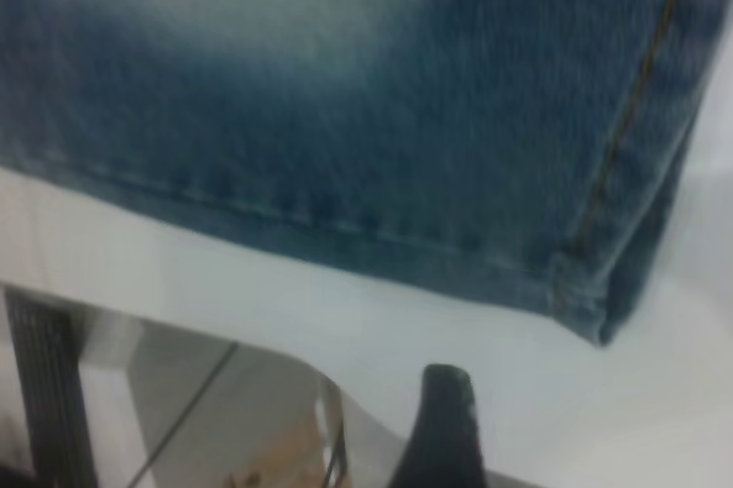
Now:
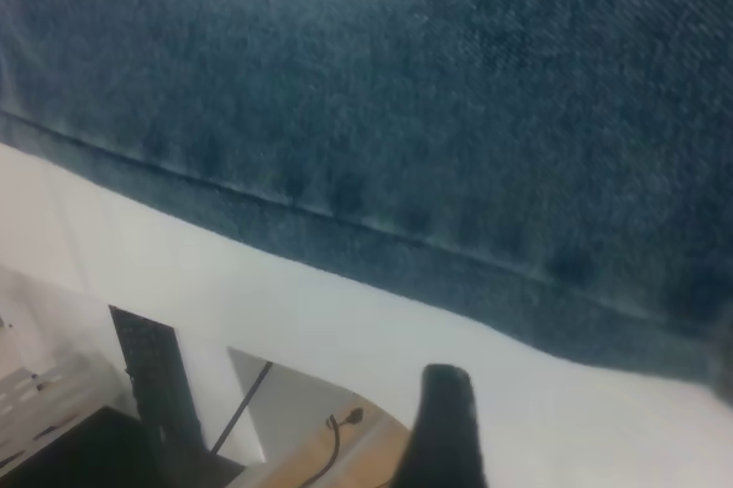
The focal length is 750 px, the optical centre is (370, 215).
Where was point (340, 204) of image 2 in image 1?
[318, 216]
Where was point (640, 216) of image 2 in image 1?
[501, 217]
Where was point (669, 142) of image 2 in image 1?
[516, 175]
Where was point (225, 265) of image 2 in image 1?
[221, 266]
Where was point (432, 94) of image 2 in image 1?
[384, 146]
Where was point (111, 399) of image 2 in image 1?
[5, 459]
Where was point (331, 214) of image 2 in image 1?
[312, 222]
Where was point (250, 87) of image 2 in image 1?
[260, 138]
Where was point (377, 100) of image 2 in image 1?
[349, 149]
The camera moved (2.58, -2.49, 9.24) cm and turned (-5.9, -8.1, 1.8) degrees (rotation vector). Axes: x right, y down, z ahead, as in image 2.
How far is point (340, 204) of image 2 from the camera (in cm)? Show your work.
Same point in image 1: (318, 216)
Lens distortion: small
Corrected for the turn = (318, 216) rotated by (5.9, 8.1, -1.8) degrees = (423, 138)
Parallax in x = 423 − 340 = 83 px
Pixels from centre = 423 − 370 = 53 px
Depth = (focal length × move right − pixels from centre × move ahead) / parallax = (750 × 2.58 − 53 × 9.24) / 83 = (1935 − 489.72) / 83 = 1445.28 / 83 = 17.4 cm
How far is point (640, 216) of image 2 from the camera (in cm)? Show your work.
Same point in image 1: (501, 217)
Lens distortion: small
Corrected for the turn = (501, 217) rotated by (5.9, 8.1, -1.8) degrees = (614, 132)
Parallax in y = 132 − 216 = -84 px
Pixels from centre = 132 − 215 = -83 px
Depth = (focal length × move down − pixels from centre × move ahead) / parallax = (750 × (-2.49) − (-83) × 9.24) / (-84) = (-1867.5 − (-766.92)) / (-84) = -1100.58 / (-84) = 13.1 cm
